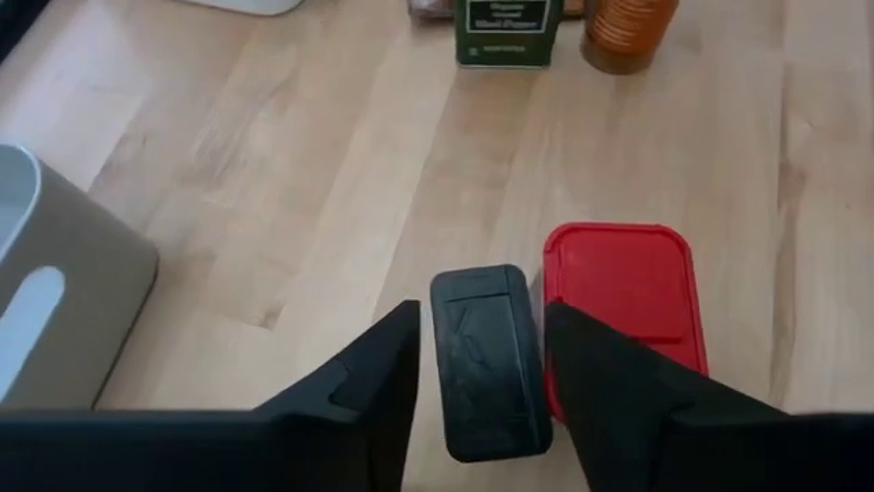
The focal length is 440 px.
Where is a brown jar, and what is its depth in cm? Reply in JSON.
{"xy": [626, 26], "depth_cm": 23.6}
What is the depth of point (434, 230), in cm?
23.6
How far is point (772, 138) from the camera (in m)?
0.245
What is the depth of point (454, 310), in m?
0.137
